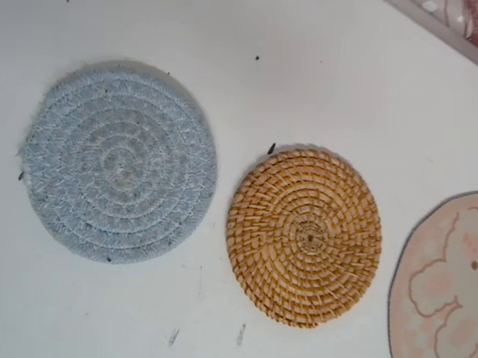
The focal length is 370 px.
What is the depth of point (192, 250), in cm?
22.7
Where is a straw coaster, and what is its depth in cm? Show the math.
Position in the image: (303, 219)
Opposite edges: (259, 165), (349, 307)
Apparent span = √((349 - 259)² + (307 - 165)²) = 168 px
Actual span ≈ 10.6 cm
Distance from the camera = focal length · actual span / apparent span = 370 · 10.6 / 168 = 23.3 cm
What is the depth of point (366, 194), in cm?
26.1
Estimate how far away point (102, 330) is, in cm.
20.8
